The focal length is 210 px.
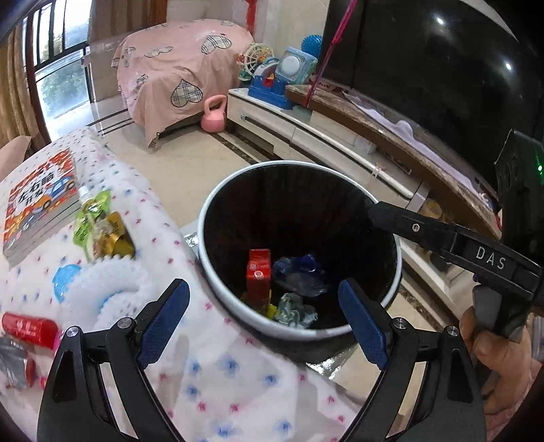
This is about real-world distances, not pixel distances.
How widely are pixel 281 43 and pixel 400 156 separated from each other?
3.662 ft

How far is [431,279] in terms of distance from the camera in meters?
0.635

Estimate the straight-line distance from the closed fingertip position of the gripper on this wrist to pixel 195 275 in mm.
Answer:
70

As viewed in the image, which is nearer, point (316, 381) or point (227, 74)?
point (316, 381)

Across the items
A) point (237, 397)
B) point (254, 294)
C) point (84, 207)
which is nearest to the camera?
point (237, 397)

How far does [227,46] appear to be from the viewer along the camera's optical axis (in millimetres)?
946

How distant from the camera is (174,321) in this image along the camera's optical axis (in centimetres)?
8.8

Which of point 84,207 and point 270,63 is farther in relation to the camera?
point 270,63

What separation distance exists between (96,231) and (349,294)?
0.642 feet

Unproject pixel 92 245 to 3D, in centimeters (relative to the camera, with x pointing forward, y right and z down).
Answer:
(15.5, -16.5, 2.2)

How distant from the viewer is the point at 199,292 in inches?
6.27

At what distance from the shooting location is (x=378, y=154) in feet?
2.462

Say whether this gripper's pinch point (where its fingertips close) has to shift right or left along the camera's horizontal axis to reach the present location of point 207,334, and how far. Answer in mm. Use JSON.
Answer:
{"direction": "left", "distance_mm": 41}

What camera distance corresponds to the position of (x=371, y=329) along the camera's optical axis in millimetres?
69

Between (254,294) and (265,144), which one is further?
(265,144)

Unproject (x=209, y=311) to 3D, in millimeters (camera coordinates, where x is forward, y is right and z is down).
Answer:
(150, -40, 69)

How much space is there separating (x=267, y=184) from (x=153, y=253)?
0.157m

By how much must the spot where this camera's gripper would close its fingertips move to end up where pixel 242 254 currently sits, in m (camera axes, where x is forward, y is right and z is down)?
(0.174, -0.028, 0.011)

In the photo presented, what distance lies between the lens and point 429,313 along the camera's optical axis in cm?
63.3

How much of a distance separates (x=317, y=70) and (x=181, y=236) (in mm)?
1107

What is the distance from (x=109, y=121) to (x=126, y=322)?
232.0cm

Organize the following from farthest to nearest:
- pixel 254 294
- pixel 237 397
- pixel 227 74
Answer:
pixel 227 74 → pixel 254 294 → pixel 237 397

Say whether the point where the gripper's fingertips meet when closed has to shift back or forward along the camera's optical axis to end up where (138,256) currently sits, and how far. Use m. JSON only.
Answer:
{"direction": "forward", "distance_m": 0.044}

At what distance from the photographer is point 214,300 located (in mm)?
157

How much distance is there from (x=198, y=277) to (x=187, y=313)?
0.033 m

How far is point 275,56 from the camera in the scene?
106.8cm

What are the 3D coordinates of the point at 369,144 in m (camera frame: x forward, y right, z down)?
(0.712, 0.429, -0.312)
